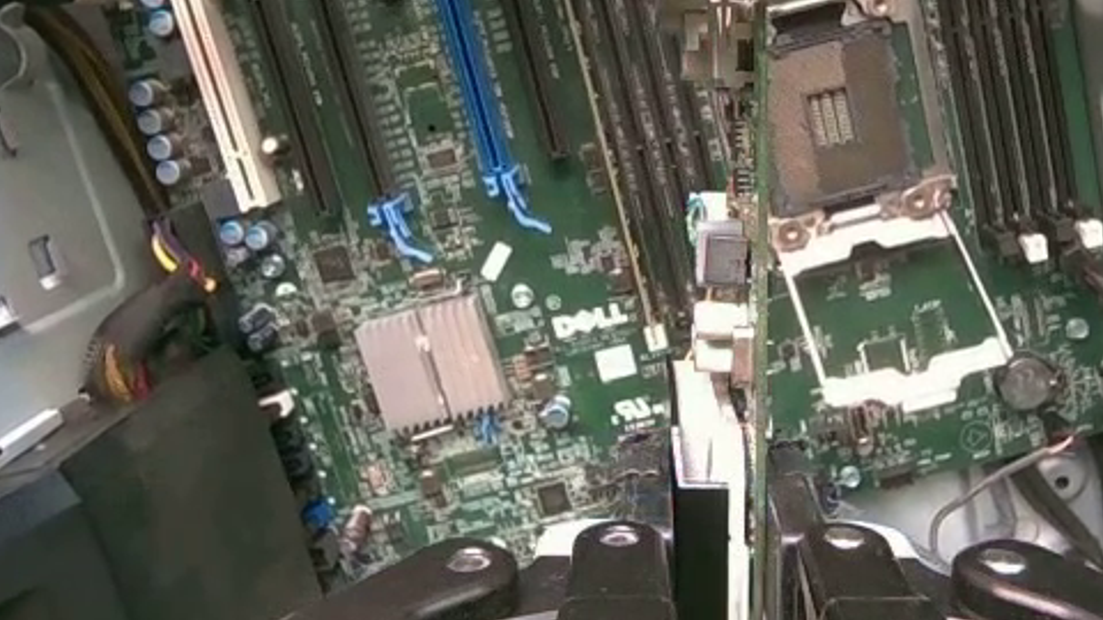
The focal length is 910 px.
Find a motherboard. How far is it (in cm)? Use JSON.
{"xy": [469, 180], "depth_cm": 31.6}
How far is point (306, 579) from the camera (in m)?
0.305
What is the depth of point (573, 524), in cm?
33.9
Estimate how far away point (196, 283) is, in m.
0.269
